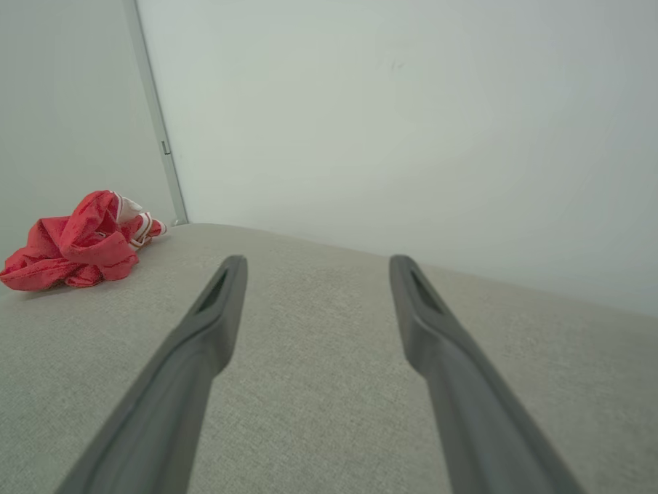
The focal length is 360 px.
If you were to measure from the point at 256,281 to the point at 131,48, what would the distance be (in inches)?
29.08

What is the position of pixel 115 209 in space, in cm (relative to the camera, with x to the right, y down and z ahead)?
(-29.3, -5.1, 46.9)

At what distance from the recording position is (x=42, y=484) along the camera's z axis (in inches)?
8.55

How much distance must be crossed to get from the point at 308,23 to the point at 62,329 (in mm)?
600

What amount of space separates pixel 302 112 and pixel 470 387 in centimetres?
68.7

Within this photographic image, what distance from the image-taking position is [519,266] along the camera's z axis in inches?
22.39

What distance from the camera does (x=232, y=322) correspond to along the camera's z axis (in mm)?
87

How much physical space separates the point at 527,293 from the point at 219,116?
2.359 feet

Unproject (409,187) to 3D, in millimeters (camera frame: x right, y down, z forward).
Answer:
(140, -104, 622)

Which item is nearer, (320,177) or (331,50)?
(331,50)

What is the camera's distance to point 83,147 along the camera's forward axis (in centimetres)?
76.2

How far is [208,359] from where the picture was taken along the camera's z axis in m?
0.076

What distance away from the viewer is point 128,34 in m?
0.789

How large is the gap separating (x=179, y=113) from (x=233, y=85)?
21.3 cm

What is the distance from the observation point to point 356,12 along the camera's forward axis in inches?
22.30

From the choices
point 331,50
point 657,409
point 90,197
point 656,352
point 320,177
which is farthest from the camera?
point 320,177

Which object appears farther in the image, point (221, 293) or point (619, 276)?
point (619, 276)

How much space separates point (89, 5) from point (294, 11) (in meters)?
0.467

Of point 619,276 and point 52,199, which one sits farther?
point 52,199

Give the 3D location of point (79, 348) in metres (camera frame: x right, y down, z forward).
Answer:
(-0.243, 0.099, 0.329)

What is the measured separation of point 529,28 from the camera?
1.498 feet

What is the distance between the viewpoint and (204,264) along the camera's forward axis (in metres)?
0.478

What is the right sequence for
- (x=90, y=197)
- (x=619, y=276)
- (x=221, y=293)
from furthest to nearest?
(x=619, y=276), (x=90, y=197), (x=221, y=293)
